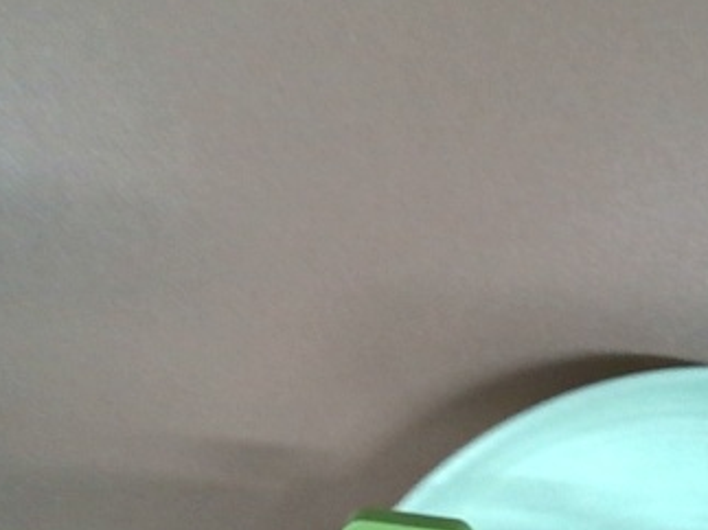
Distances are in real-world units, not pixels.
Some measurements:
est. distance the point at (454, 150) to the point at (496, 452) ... 0.08 m.
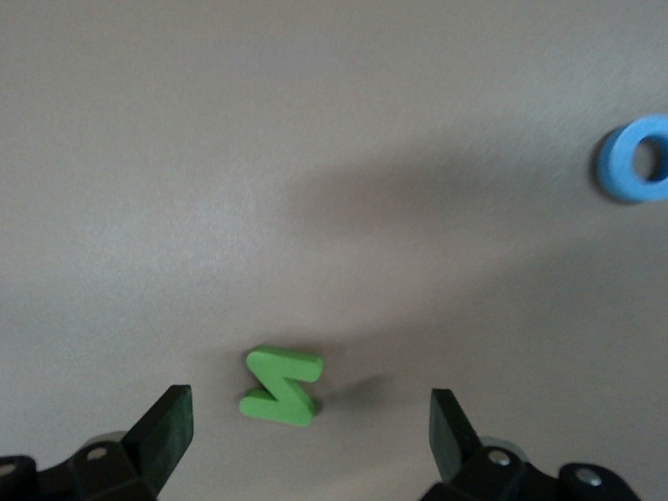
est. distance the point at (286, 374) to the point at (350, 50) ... 0.14 m.
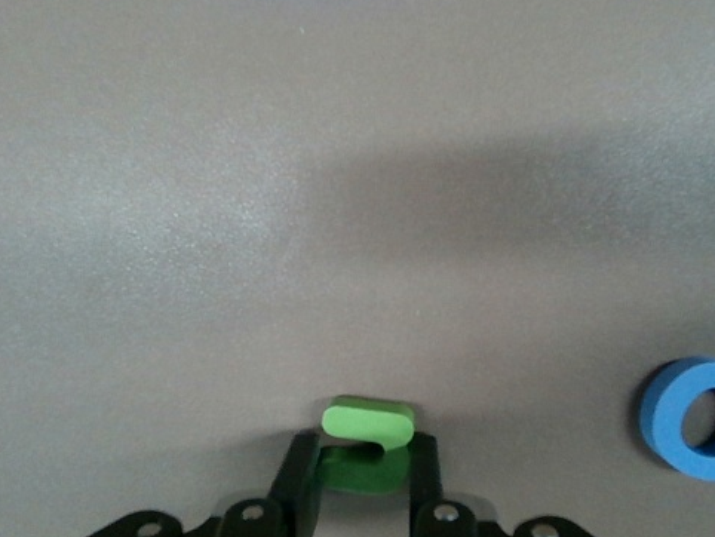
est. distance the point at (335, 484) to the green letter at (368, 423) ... 0.02 m.
